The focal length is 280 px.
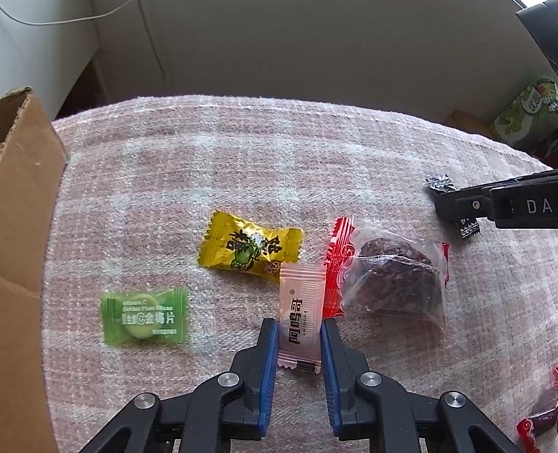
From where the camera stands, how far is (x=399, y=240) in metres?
0.129

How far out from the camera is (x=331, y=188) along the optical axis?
163mm

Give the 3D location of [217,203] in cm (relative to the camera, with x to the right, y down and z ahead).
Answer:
(-3.3, -1.3, 14.7)

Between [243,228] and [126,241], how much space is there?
0.064m

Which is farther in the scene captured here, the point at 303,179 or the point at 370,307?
the point at 303,179

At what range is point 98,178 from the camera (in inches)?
5.64

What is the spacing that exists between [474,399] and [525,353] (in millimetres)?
74

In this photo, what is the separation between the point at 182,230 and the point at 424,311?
12.8cm

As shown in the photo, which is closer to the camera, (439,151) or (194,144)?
(194,144)

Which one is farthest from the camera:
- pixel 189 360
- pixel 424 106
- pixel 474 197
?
pixel 424 106

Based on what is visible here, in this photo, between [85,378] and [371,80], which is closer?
[85,378]

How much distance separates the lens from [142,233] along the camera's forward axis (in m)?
0.133

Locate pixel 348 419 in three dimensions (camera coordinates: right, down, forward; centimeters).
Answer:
(1.9, 5.4, 6.2)

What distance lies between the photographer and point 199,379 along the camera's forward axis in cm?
10.9

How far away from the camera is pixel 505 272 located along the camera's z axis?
162 millimetres

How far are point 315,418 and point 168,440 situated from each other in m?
0.076

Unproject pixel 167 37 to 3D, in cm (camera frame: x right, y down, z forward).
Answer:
(-23.0, -39.1, 43.4)

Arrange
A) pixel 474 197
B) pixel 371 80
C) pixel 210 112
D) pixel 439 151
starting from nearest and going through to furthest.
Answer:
pixel 474 197 < pixel 210 112 < pixel 439 151 < pixel 371 80

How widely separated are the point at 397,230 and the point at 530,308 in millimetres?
153

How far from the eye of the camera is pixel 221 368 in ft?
0.370

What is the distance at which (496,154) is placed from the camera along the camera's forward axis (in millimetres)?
221

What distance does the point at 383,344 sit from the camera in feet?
0.419

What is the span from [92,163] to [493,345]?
295mm
